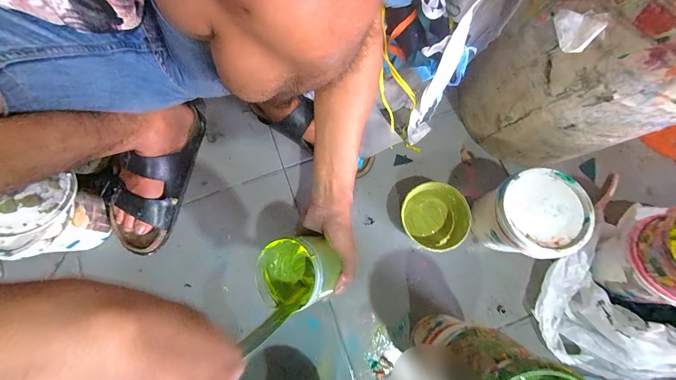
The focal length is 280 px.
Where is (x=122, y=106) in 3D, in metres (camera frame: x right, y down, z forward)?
(-0.254, -0.099, 0.334)

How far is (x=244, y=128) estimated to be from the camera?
56.5 centimetres

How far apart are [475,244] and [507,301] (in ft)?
0.349

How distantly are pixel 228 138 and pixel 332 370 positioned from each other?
46.4cm

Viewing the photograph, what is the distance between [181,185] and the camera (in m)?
0.528

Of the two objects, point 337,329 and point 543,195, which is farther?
point 337,329

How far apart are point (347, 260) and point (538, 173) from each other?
0.311 metres

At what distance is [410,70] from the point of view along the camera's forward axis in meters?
0.403

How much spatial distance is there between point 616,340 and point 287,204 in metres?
0.552

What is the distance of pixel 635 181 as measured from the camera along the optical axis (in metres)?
0.556

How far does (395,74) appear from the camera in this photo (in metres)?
0.399

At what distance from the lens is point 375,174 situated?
54.6cm

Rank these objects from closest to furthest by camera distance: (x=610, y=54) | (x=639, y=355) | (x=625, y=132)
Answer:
(x=610, y=54), (x=625, y=132), (x=639, y=355)

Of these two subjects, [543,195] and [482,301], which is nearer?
[543,195]

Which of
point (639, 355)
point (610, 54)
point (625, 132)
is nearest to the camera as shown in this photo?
point (610, 54)

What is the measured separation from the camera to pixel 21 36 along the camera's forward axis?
9.23 inches

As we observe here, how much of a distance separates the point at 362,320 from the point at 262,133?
39.5cm

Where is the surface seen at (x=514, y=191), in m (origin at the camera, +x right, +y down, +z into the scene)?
(0.256, 0.003, 0.412)

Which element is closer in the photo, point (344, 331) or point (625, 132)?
point (625, 132)

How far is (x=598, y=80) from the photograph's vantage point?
1.005 feet

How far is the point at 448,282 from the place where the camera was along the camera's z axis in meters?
0.510

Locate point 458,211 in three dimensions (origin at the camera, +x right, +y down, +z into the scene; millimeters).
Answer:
(207, 37, 487)

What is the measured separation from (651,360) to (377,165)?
1.593 feet
